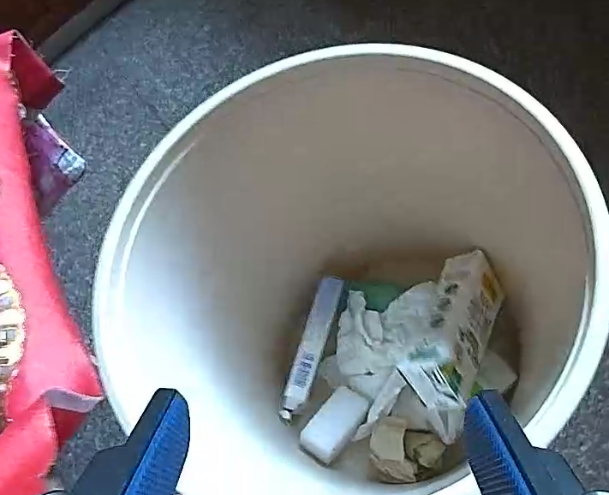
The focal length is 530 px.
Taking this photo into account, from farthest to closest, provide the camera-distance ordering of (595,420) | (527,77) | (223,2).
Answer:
(223,2) > (527,77) > (595,420)

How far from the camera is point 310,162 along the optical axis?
1.209 feet

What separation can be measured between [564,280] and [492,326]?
0.422 ft

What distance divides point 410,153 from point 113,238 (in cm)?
20.1

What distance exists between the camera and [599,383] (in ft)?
1.91

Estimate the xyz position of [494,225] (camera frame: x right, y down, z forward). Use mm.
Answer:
(133, -16, 356)

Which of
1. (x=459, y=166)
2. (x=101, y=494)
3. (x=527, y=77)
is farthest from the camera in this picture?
(x=527, y=77)

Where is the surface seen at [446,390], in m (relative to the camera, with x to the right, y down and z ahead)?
(0.104, 0.104, 0.367)

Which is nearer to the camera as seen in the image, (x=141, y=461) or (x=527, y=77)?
(x=141, y=461)

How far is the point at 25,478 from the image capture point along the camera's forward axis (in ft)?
0.42

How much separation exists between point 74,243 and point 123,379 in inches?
31.30

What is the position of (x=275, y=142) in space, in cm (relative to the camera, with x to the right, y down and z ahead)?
(-1.9, -7.0, 34.8)

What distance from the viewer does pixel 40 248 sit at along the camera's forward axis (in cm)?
26.3

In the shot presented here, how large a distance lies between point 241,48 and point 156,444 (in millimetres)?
1084

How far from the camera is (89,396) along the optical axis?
198 mm

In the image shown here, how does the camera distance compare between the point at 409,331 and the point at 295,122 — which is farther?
the point at 409,331

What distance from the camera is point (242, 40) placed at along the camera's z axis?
107.7 cm

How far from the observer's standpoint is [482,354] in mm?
383

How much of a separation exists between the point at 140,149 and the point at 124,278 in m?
0.79

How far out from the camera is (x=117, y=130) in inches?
42.27

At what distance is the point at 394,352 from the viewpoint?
1.388 feet

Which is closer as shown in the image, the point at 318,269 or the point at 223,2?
the point at 318,269

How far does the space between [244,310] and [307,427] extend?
11.1 centimetres
